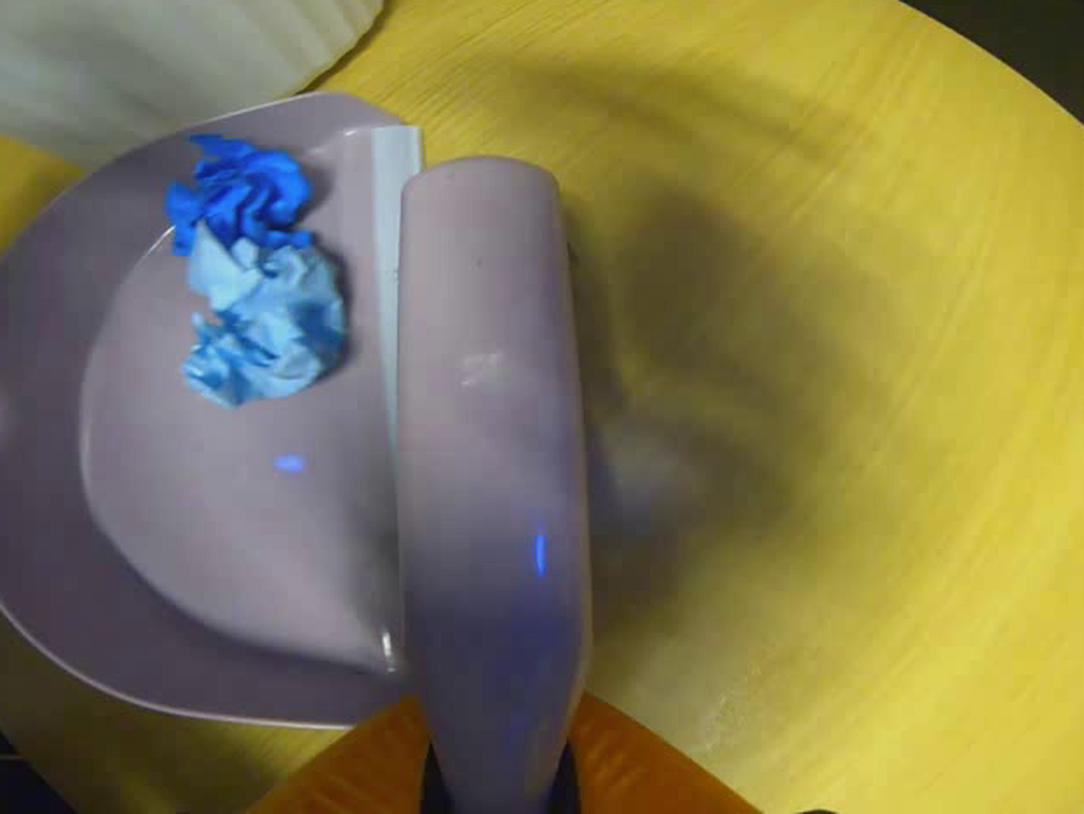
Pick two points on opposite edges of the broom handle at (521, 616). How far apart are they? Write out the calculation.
Real size: about 3.8 cm
Edge pixels: (404, 623), (590, 613)
Size in the image = sqrt((590 - 404)^2 + (623 - 613)^2) = 186 px
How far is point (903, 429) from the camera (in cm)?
15.9
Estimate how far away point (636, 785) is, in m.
0.09
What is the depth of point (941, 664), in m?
0.16
